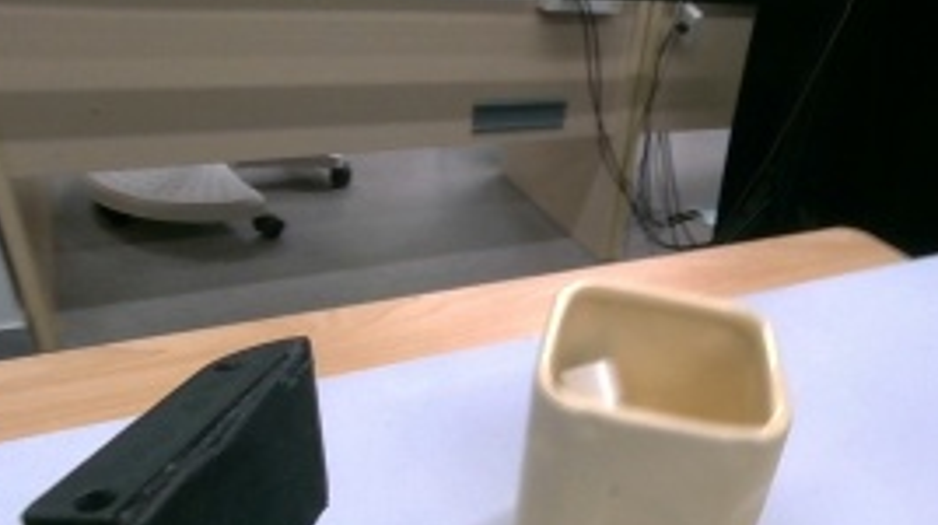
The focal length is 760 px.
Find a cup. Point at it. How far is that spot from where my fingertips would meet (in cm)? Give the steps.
Where the fingertips would meet: pixel (643, 372), depth ≈ 11.4 cm
Cup: pixel (656, 428), depth ≈ 22.8 cm
Forward = object depth − fingertip depth = 22.8 − 11.4 = 11.4 cm
Right of the fingertips ≈ 1.4 cm
Down from the fingertips ≈ 2.4 cm
Total distance = √(forward² + right² + down²) = √(11.4² + 1.4² + 2.4²) = 11.7 cm
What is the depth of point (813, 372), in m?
0.461
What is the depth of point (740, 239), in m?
1.620
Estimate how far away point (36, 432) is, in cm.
35.8
